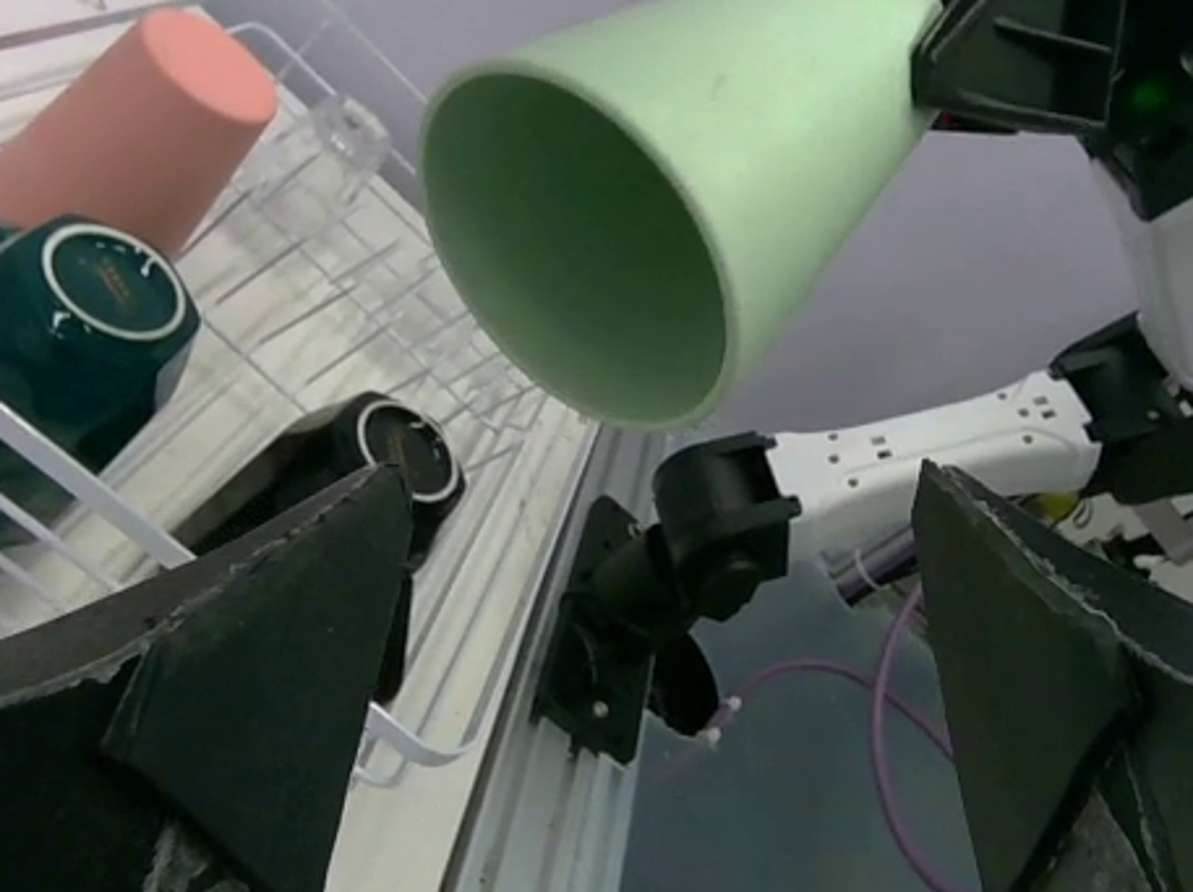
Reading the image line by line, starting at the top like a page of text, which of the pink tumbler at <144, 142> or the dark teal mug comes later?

The dark teal mug

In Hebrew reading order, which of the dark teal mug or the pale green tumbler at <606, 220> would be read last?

The dark teal mug

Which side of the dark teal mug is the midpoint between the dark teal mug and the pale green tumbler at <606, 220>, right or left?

Right

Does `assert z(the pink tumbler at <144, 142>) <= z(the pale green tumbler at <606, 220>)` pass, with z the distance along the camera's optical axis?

No

